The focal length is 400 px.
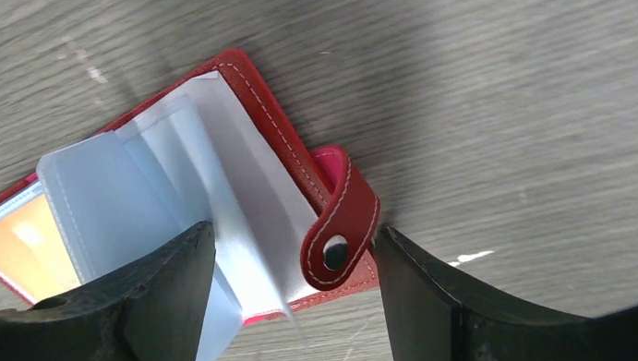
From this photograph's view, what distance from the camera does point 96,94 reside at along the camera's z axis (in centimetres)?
12.9

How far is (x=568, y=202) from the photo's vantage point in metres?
0.140

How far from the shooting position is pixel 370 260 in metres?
0.159

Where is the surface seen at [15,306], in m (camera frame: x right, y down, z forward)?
(-0.154, 0.064, 0.193)

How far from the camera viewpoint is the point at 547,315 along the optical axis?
2.75 inches

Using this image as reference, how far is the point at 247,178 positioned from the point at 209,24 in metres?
0.052

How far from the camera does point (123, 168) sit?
5.28 inches

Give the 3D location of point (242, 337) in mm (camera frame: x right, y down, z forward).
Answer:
(-38, 77, 192)

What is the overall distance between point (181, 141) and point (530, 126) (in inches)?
4.46

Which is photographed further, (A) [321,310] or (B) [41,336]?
(A) [321,310]

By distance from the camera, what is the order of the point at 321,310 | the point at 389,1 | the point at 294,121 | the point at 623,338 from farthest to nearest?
the point at 321,310 → the point at 294,121 → the point at 389,1 → the point at 623,338

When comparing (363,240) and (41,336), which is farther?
(363,240)

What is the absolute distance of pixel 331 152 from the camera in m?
0.132

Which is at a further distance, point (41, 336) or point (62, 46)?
point (62, 46)

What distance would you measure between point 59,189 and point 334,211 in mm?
85

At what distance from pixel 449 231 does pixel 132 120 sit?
0.119 meters

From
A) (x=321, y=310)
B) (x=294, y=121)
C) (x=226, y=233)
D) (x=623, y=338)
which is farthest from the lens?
(x=321, y=310)

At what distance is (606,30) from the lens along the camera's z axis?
0.364 feet

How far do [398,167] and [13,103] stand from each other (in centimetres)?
13.5

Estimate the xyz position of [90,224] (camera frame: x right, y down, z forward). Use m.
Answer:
(-0.072, 0.014, 0.122)

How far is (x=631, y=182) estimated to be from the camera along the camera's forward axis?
13.4 cm

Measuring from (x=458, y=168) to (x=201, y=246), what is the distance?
89 millimetres

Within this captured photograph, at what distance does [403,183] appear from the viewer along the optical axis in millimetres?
140
